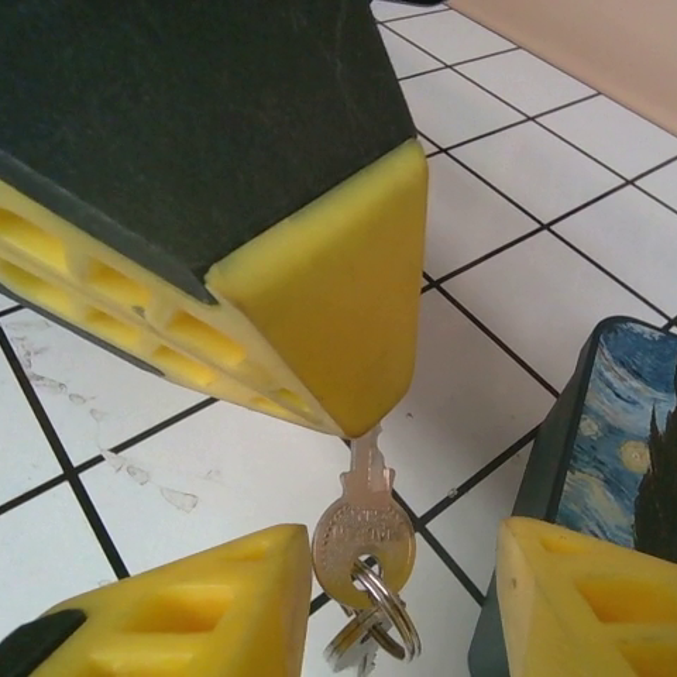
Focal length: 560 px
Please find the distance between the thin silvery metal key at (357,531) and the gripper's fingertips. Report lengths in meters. 0.008
